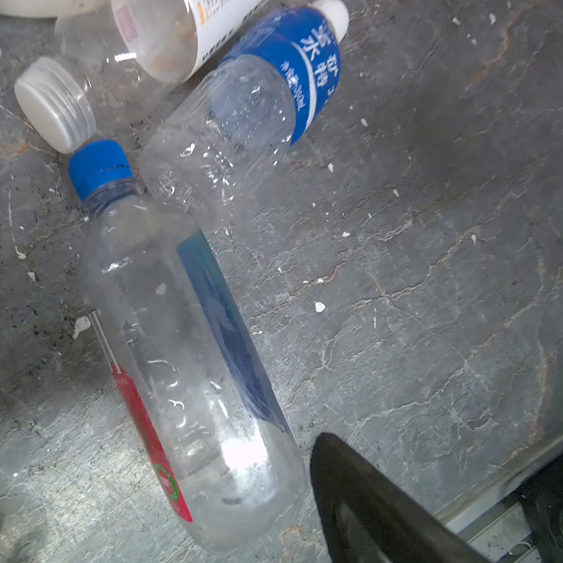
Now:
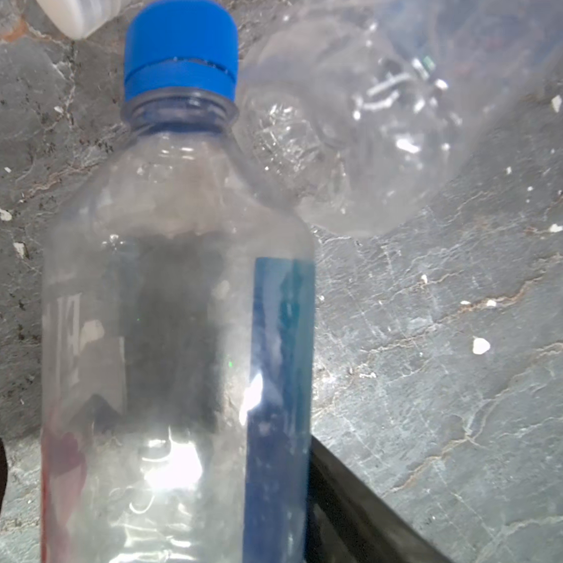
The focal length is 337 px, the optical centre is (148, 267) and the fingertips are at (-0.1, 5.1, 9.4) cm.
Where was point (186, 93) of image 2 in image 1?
[111, 184]
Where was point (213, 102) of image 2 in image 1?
[125, 181]
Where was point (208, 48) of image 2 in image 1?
[115, 160]
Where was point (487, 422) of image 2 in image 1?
[333, 354]
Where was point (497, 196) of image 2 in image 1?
[310, 219]
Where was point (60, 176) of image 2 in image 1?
[55, 229]
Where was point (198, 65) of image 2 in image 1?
[112, 169]
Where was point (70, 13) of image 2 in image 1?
[63, 139]
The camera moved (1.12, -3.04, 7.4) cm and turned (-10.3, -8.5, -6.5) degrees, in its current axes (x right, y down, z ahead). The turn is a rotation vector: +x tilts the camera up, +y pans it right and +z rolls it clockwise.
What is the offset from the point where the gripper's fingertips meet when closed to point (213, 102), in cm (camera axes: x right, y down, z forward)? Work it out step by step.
Same point in image 1: (125, 181)
Lens distortion: small, but non-square pixels can throw off triangulation
Depth by eye ≈ 8.1 cm
Right of the camera ≈ 1.5 cm
Down from the camera ≈ -3.7 cm
Offset = (right, down, depth) − fingertips = (1.5, -3.7, 8.1) − (-0.1, 5.1, 9.4) = (1.6, -8.8, -1.3) cm
Would closing now pinch that exact spot? no
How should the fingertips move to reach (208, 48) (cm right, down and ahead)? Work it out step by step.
Same point in image 1: (115, 160)
Lens distortion: small
Without the rotation = (115, 160) rotated by (10.3, 8.5, 6.5) degrees = (181, 88)
Parallax in y = 88 − 48 = 40 px
Pixels from centre = 88 − 267 = -179 px
Depth = (focal length × move down − pixels from centre × move ahead) / parallax = (337 × (-3.04) − (-179) × 7.4) / 40 = (-1024.48 − (-1324.6)) / 40 = 300.12 / 40 = 7.5 cm
Right of the camera ≈ 1.3 cm
Down from the camera ≈ -4.5 cm
Offset = (right, down, depth) − fingertips = (1.3, -4.5, 7.5) − (-0.1, 5.1, 9.4) = (1.4, -9.6, -1.9) cm
Would closing now pinch that exact spot? no
